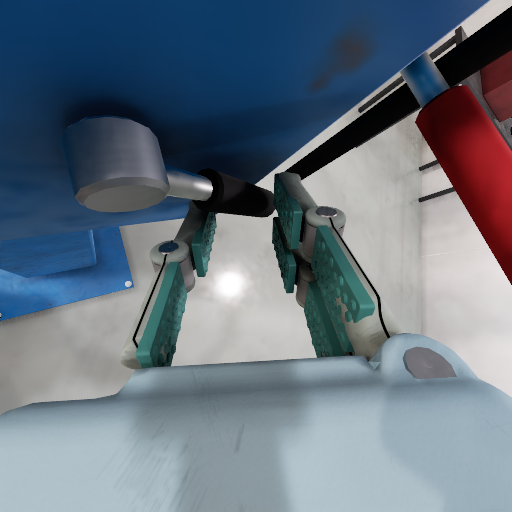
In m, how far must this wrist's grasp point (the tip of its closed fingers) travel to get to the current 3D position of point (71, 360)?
1.274

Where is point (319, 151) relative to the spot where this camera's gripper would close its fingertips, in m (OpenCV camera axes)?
(0.047, -0.053, 0.030)

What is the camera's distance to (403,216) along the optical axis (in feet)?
8.945

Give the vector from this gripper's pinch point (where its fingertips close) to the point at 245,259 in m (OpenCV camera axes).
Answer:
(-0.061, 0.038, 1.432)

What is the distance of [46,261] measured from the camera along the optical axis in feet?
2.582

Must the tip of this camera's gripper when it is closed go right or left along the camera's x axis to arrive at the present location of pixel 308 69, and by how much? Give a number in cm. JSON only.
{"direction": "right", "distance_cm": 2.1}

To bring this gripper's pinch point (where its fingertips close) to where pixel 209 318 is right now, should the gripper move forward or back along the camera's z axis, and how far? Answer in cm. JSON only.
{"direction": "forward", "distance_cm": 124.6}

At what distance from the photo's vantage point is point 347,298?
0.201 ft

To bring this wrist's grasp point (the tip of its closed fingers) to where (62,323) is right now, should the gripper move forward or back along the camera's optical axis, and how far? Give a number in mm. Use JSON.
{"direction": "forward", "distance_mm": 908}

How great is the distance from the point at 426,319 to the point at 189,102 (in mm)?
3112

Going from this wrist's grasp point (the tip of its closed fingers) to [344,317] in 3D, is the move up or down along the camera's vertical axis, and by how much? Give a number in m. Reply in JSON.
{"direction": "down", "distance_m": 0.031}

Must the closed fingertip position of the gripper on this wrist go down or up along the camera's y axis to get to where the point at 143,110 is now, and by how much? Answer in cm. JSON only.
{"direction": "up", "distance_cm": 2.4}

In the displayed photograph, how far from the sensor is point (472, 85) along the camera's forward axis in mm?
1725

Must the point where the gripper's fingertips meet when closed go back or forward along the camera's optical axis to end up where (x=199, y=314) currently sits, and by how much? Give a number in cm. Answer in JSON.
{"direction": "forward", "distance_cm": 122.0}

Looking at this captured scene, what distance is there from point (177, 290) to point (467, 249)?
318.1cm

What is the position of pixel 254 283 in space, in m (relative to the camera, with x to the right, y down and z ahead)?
(-0.010, 0.176, 1.568)

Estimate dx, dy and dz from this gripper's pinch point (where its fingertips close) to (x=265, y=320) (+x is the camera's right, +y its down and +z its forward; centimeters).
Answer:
(6.7, 42.9, 143.6)

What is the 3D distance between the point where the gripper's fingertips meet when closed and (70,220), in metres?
0.095

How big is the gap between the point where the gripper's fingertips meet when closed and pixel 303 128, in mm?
53

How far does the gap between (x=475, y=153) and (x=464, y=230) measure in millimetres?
3212
